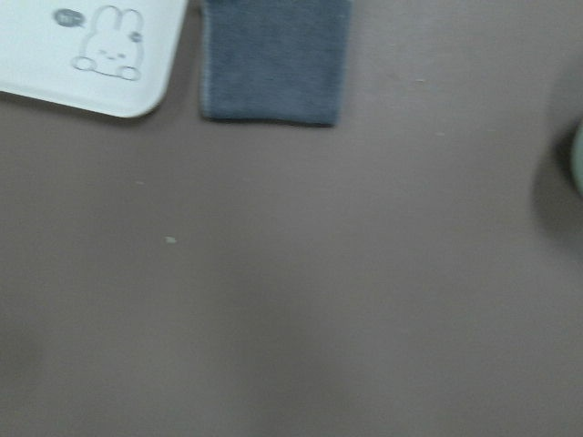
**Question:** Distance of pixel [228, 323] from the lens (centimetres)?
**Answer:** Approximately 37.2 centimeters.

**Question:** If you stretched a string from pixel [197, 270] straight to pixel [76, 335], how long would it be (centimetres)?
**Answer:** Approximately 12.1 centimeters.

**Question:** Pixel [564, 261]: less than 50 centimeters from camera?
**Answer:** Yes.

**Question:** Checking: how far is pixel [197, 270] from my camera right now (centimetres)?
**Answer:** Approximately 37.3 centimeters.

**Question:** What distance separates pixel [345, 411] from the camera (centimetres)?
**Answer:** Approximately 37.2 centimeters.

